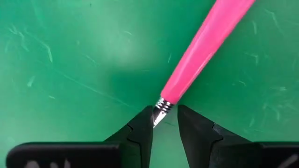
Query: The pink fork at (x=200, y=51) closer than 2 centimeters to the fingertips?
[1] No
[2] Yes
Result: 1
